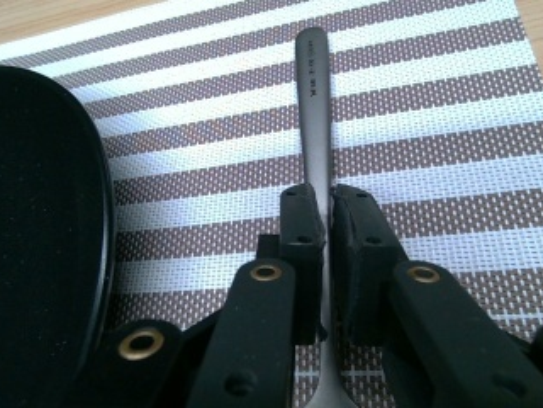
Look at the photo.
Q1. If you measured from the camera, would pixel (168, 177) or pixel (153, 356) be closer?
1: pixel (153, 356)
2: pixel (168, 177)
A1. 1: pixel (153, 356)

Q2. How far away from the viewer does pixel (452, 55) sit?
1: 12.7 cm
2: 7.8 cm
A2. 1: 12.7 cm

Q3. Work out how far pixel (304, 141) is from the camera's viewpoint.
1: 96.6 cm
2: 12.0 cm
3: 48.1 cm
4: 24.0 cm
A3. 2: 12.0 cm

